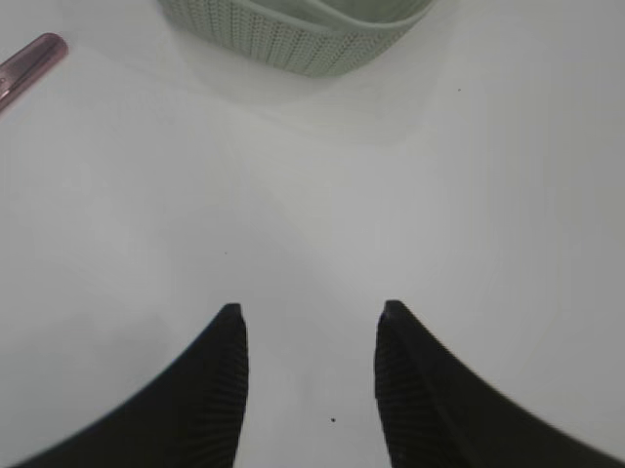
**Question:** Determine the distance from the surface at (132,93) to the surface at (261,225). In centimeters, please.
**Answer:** That's roughly 10.3 centimeters.

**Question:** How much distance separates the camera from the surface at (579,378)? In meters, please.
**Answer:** Looks like 0.306 meters.

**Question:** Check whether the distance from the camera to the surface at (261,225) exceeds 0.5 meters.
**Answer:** No.

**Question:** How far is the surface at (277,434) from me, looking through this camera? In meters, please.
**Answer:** Its depth is about 0.263 meters.

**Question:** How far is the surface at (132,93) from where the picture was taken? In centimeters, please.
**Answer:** It's 26.8 centimeters away.

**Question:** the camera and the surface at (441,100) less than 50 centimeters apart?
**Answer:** Yes.

